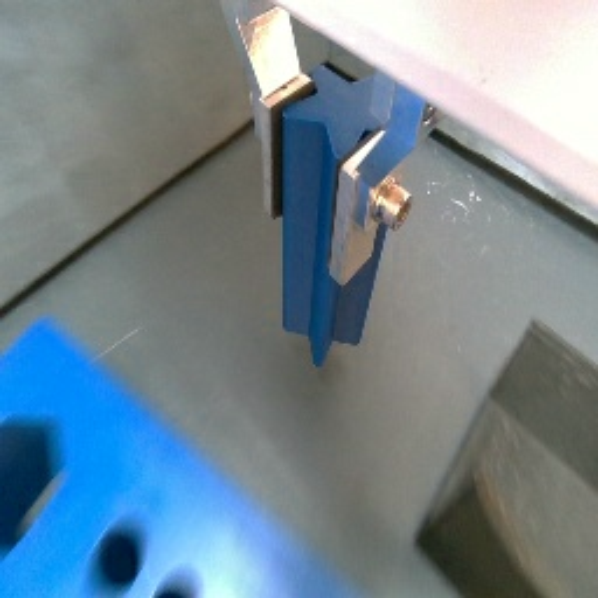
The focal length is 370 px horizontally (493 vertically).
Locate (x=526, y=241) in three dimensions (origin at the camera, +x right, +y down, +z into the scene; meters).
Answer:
(0.174, -0.033, 0.269)

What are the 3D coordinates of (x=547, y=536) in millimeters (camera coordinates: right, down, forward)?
(122, 84, 173)

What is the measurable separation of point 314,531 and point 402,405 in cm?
7.3

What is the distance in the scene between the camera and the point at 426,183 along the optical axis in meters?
0.298

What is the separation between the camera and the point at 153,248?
0.266 m

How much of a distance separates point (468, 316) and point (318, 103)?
0.159m

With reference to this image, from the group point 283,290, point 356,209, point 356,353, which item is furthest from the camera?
point 356,353

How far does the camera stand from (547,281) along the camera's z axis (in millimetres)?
252

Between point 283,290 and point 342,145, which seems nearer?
point 342,145

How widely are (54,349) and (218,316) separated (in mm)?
94

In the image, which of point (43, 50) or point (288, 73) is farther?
point (43, 50)

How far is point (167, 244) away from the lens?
268mm

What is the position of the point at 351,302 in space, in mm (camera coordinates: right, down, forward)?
(29, 0, 180)

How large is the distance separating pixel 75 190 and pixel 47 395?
138 mm

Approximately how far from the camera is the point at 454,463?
0.192 m

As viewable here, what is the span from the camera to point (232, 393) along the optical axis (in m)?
0.214

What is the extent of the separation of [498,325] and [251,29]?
0.668 ft

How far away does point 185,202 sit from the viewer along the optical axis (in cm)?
28.8

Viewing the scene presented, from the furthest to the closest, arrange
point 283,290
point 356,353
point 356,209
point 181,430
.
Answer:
point 356,353 > point 181,430 > point 283,290 > point 356,209

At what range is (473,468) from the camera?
18.8cm

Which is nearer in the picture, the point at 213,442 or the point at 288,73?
the point at 288,73

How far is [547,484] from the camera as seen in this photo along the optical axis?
7.23 inches

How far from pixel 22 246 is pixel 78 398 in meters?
0.131
